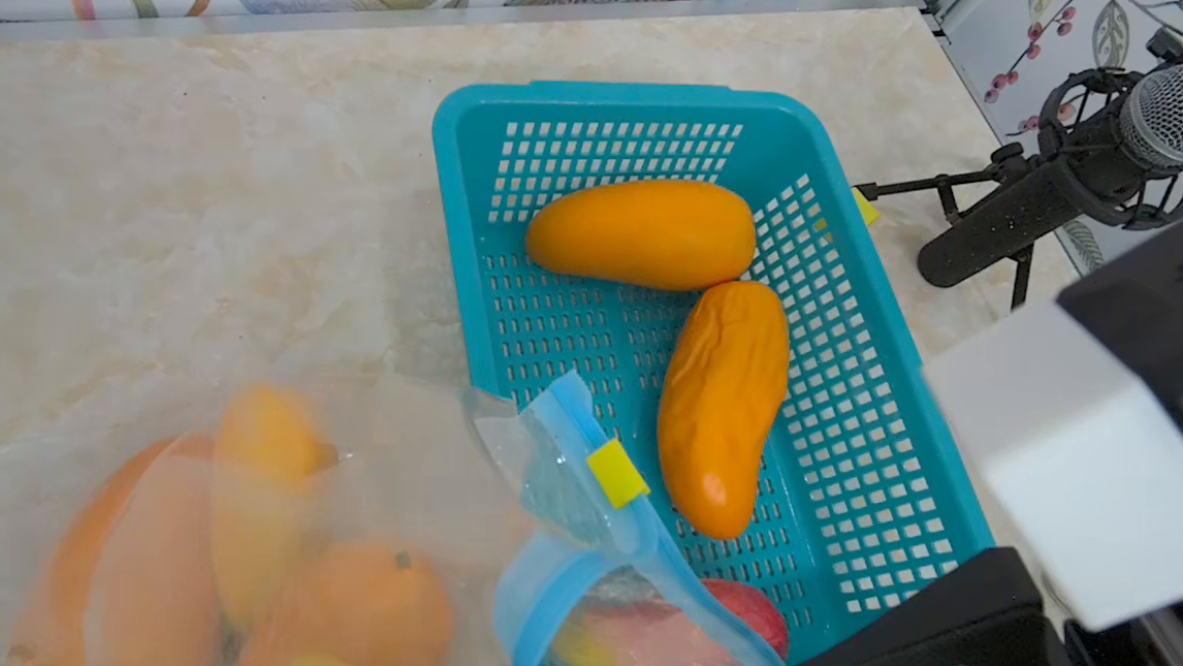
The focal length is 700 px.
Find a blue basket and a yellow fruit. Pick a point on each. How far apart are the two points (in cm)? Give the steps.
Blue basket: pixel (868, 518), depth: about 41.7 cm
Yellow fruit: pixel (654, 234), depth: about 42.7 cm
Offset across the image: about 20.4 cm
Depth offset = 42.7 - 41.7 = 1.0 cm
Straight-line distance = sqrt(offset across the image^2 + depth offset^2) = sqrt(20.4^2 + 1.0^2) = 20.4 cm
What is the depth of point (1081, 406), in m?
0.09
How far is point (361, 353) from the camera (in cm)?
42.4
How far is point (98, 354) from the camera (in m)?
0.38
